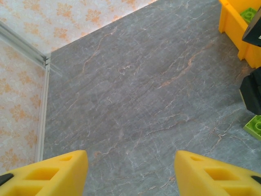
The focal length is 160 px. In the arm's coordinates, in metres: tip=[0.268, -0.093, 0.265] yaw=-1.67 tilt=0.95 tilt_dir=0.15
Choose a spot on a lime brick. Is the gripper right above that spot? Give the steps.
Lime brick: at (256, 126)
Spot straight below the gripper: (175, 170)
Error right in the image ≈ 0.148 m
Error up in the image ≈ 0.067 m
Image right, in the arm's axes = (cos(yaw), sin(yaw)) = (cos(-1.67), sin(-1.67)) = (-0.099, -0.995)
Image up, in the arm's axes = (-sin(yaw), cos(yaw)) = (0.995, -0.099)
Move = error right × image right + error up × image up = 0.148 × (-0.099, -0.995) + 0.067 × (0.995, -0.099) = (0.052, -0.154) m
Goal = tip + move = (0.268, -0.093) + (0.052, -0.154) = (0.320, -0.247) m
Distance to move = √(0.052² + (-0.154)²) = 0.163 m
Lined up (within 0.02 m)? 0.163 ≥ 0.02, so no
